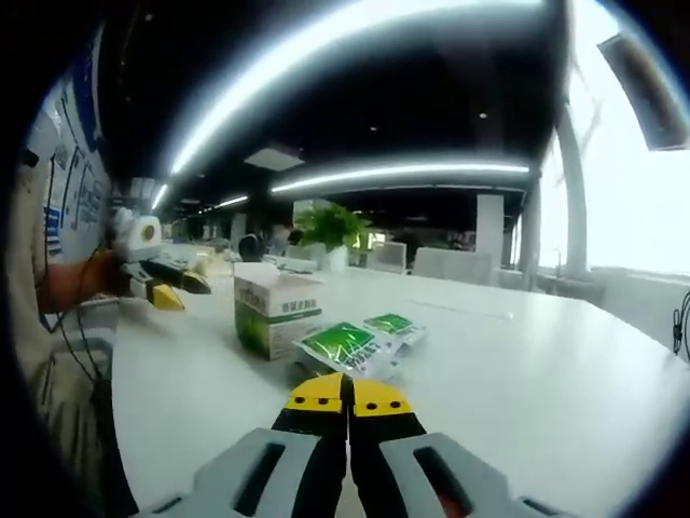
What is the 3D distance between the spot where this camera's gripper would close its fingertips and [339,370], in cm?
4.4

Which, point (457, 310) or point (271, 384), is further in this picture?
point (457, 310)

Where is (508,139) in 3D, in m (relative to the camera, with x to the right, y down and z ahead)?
(2.171, -1.800, 2.361)

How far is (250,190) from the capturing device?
4.76 m

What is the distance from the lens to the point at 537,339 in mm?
278

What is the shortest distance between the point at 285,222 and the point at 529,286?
15.737 feet

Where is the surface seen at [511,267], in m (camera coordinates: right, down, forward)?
(3.111, 0.031, 3.825)

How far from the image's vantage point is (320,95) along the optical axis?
2177 millimetres

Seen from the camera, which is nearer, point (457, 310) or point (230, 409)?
point (230, 409)

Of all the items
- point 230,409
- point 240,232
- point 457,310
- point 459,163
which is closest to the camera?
point 230,409

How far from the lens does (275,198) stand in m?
4.93

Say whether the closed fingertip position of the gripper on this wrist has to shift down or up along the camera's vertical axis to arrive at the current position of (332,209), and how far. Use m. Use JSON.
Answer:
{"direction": "up", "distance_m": 0.303}

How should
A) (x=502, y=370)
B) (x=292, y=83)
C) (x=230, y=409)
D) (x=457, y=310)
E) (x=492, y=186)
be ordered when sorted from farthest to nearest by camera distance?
(x=492, y=186)
(x=292, y=83)
(x=457, y=310)
(x=502, y=370)
(x=230, y=409)

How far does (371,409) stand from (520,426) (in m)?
0.14

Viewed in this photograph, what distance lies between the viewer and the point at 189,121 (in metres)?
2.18

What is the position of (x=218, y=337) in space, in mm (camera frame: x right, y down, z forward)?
(-170, 88, 234)

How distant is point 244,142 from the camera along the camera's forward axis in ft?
10.15

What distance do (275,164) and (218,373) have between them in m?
4.43

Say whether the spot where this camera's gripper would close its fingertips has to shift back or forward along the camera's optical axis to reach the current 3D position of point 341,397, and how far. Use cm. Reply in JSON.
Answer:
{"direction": "back", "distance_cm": 4.4}

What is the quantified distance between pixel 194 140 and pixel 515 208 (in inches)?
245.80

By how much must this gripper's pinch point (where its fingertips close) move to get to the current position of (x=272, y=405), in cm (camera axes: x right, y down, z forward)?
(-7.4, 4.9, 1.1)

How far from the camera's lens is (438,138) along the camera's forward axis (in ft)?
9.30

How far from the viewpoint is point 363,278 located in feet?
3.00

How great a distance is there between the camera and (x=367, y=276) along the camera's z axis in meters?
0.98

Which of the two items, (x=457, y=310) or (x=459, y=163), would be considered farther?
(x=459, y=163)

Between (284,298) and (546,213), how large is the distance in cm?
415.0
